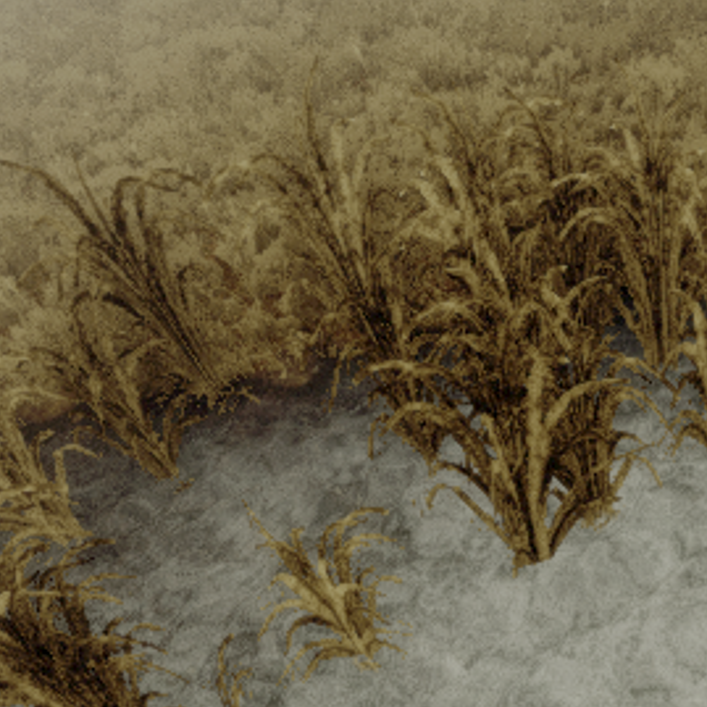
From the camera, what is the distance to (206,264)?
7.15m

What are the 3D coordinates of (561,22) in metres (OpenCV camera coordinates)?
(2.23, -3.56, 8.54)

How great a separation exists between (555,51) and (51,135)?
17.5 ft

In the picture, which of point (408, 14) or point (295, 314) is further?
point (408, 14)

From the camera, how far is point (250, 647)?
481cm

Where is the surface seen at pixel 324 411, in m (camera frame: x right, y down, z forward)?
(-0.14, 0.37, 5.86)

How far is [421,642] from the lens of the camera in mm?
4501

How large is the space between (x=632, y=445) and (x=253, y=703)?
2.46 meters

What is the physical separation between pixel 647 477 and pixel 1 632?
127 inches

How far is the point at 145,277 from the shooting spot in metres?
5.62

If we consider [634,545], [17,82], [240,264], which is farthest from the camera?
[17,82]

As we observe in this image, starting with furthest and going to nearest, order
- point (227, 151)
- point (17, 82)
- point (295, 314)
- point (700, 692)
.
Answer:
point (17, 82), point (227, 151), point (295, 314), point (700, 692)

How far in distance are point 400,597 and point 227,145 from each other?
200 inches

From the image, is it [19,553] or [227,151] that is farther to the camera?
[227,151]

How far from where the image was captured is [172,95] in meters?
9.49

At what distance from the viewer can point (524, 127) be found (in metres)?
4.43

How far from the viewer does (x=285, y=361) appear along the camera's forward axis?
633 cm

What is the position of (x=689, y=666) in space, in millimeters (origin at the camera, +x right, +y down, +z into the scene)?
(1639, 1518, 3933)

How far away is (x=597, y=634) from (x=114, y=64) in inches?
379

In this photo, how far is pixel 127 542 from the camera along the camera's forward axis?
5597 millimetres

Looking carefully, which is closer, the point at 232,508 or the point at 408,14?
the point at 232,508

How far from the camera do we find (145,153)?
28.7ft

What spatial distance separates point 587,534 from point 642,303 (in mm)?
1352
